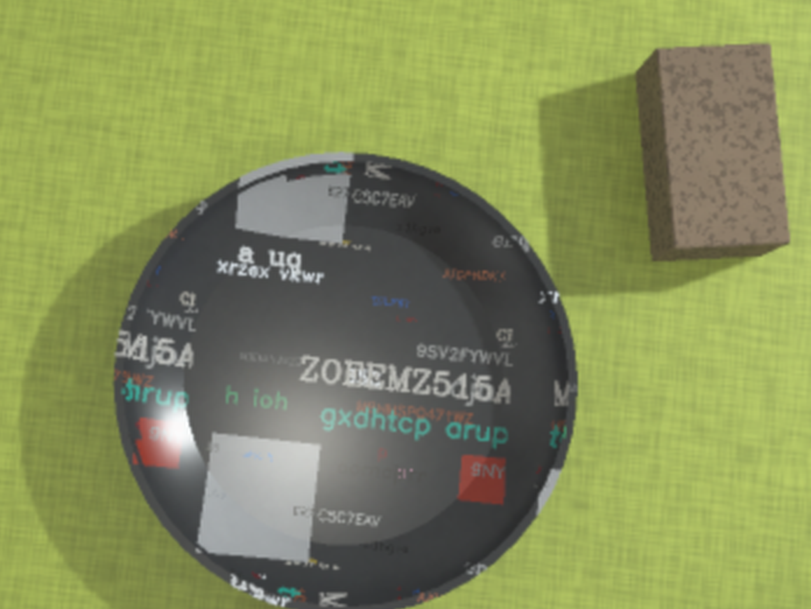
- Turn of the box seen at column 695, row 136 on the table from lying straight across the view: 86°
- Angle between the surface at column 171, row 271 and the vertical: 47°
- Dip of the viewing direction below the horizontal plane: 80°
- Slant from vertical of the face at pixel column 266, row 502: 90°
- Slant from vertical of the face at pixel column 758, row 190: 90°
